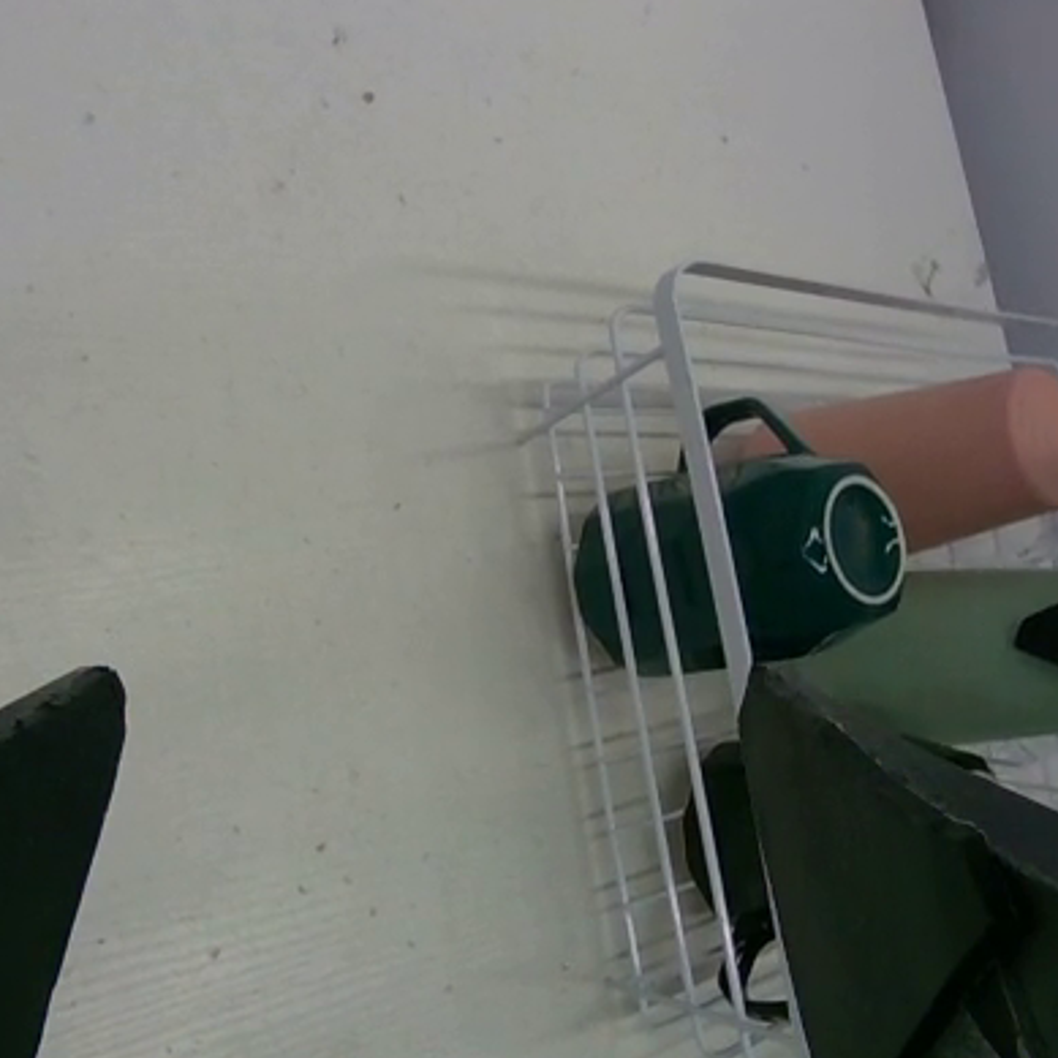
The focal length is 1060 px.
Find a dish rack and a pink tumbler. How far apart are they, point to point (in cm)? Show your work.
Dish rack: pixel (719, 333), depth ≈ 57.3 cm
Pink tumbler: pixel (972, 455), depth ≈ 43.0 cm
Gap in the image plane ≈ 10.7 cm
Depth gap = 57.3 − 43.0 = 14.3 cm
Total distance = √(gap in the image plane² + depth gap²) = √(10.7² + 14.3²) = 17.9 cm
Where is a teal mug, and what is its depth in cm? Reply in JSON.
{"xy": [817, 534], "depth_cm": 36.5}
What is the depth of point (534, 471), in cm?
47.4
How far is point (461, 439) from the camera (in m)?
0.452
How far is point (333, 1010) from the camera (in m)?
0.370
